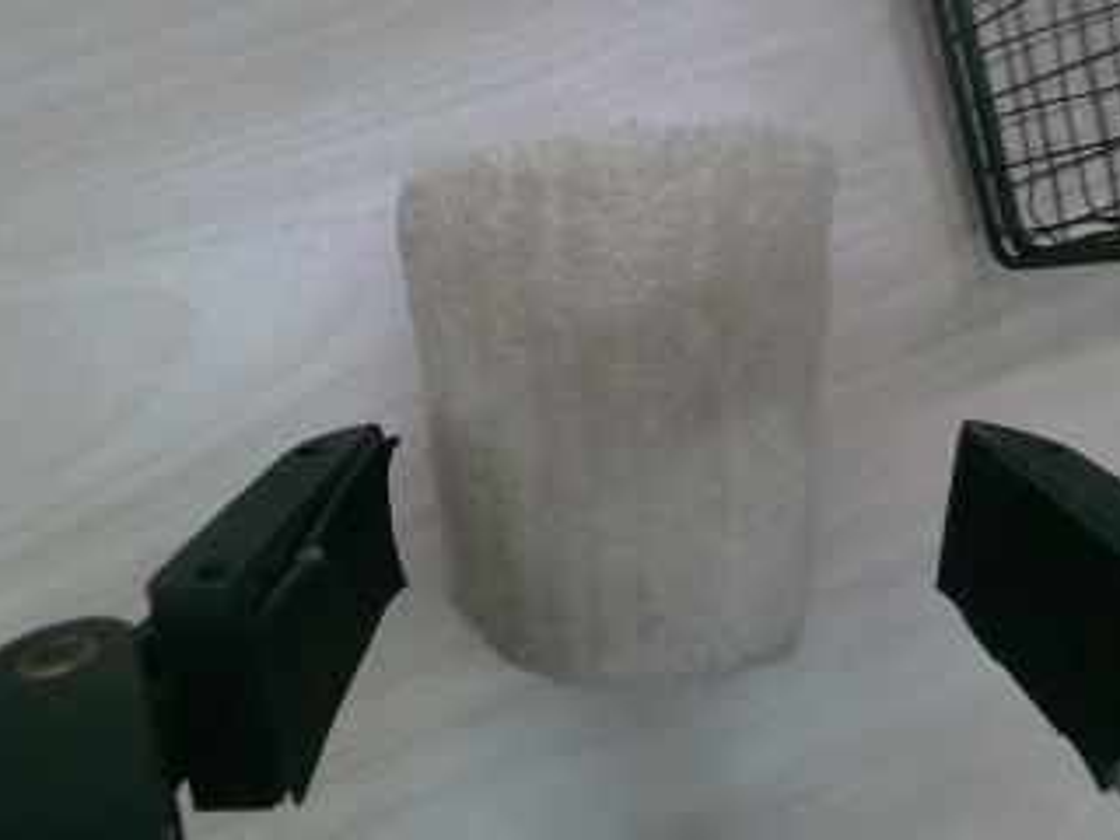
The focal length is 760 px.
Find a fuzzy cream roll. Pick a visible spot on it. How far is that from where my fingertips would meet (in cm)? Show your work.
Where the fingertips would meet: pixel (660, 470), depth ≈ 11.4 cm
Fuzzy cream roll: pixel (614, 253), depth ≈ 9.0 cm
Ahead = object depth − fingertip depth = 9.0 − 11.4 = -2.4 cm
Right of the fingertips ≈ -0.7 cm
Down from the fingertips ≈ -2.7 cm
Distance = √(ahead² + right² + down²) = √((-2.4)² + (-0.7)² + (-2.7)²) = 3.7 cm
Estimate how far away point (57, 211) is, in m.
0.14
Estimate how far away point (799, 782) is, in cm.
17.7
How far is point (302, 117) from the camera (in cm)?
14.4
